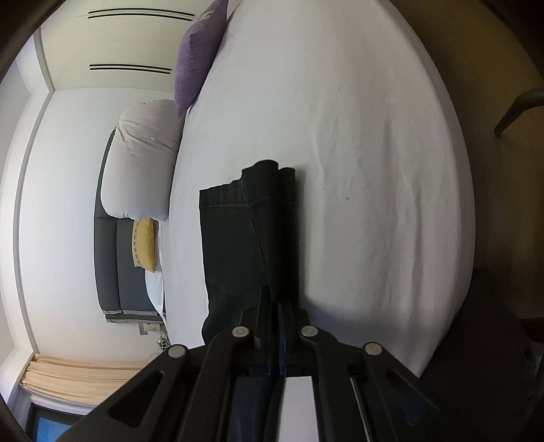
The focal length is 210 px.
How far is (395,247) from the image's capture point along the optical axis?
8.6 cm

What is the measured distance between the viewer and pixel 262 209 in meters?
0.139

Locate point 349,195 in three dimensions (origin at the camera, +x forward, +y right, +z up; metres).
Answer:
(0.111, 0.043, 0.021)

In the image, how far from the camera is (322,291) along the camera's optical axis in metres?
0.125

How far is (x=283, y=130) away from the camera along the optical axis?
167 mm

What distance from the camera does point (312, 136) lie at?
136mm

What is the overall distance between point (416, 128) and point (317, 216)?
81mm

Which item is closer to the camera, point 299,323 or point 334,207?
point 299,323

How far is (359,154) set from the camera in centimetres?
10.4

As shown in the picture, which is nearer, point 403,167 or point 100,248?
point 403,167

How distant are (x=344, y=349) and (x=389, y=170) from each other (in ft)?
0.275

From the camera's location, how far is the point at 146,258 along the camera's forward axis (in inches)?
50.92

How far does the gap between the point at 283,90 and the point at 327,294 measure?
18.3 cm

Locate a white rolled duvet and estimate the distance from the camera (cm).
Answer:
(143, 160), 78.5 cm

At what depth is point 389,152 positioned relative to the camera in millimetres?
88

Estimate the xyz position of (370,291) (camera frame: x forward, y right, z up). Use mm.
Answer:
(96, 50, -30)

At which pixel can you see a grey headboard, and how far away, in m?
(109,272), 1.454 m

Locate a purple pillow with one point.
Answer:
(197, 58)

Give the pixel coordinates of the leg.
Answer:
(238, 245)

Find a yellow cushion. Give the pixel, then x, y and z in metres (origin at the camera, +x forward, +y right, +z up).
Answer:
(146, 248), at (1.286, -0.890, -0.105)

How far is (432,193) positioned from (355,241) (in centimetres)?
4.9

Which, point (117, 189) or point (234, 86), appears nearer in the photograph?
point (234, 86)
